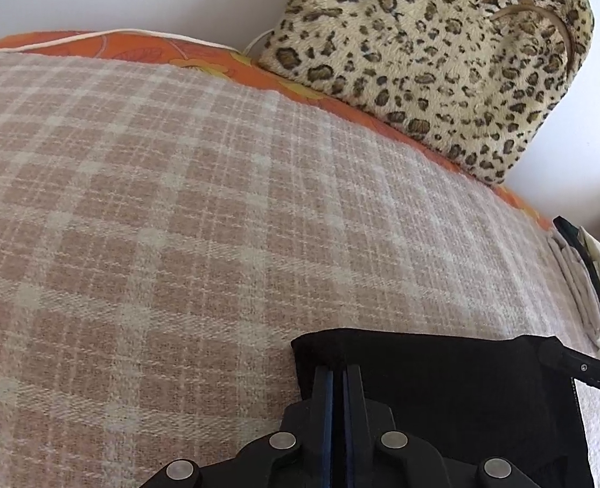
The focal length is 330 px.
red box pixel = Not found
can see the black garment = Yes
